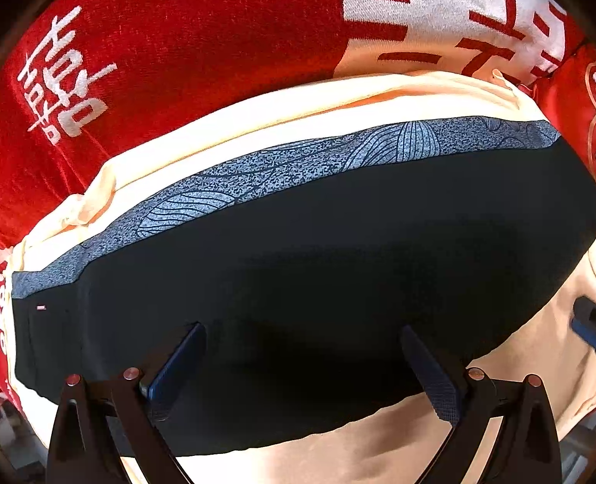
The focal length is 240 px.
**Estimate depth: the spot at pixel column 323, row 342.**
The depth is 108 millimeters.

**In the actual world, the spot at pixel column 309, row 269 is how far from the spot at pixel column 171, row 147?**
Roughly 141 millimeters.

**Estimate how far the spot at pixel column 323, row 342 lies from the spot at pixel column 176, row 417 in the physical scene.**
Close to 107 millimeters.

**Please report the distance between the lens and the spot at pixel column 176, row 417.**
Around 103 millimeters.

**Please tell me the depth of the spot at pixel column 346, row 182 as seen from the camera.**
Estimated at 130 millimeters.

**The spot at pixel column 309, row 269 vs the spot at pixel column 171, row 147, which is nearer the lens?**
The spot at pixel column 309, row 269 is nearer the lens.

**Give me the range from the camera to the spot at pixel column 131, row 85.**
Estimated at 109 millimeters.

